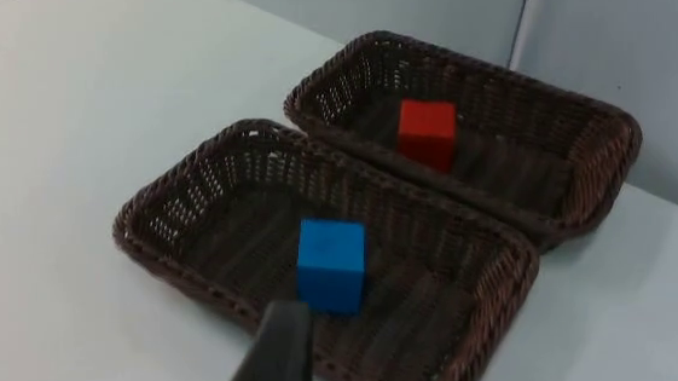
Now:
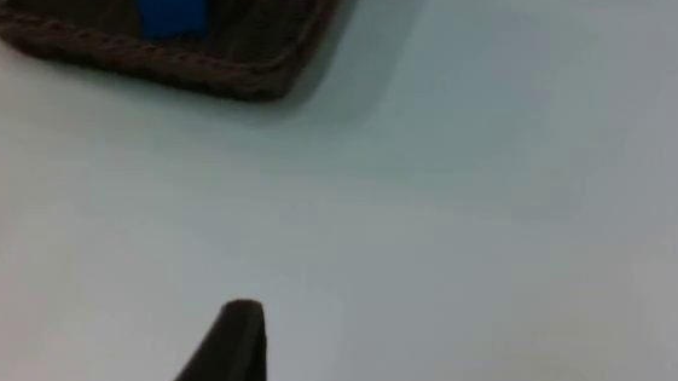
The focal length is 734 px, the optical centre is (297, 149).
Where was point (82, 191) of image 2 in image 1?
out of view
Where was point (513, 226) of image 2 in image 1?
out of view
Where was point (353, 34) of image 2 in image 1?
[503, 360]
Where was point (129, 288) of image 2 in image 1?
out of view
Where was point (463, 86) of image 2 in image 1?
out of view
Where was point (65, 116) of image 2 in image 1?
[200, 376]
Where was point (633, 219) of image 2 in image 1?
out of view
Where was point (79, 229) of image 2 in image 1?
out of view
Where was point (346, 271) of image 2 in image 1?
out of view
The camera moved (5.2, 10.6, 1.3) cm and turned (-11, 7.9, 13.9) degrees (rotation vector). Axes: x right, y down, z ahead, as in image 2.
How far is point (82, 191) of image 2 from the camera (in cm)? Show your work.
Same point in image 1: out of view, so can't triangulate
Depth ≈ 48.9 cm
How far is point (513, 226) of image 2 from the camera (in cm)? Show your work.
Same point in image 1: out of view, so can't triangulate
Depth ≈ 45.2 cm
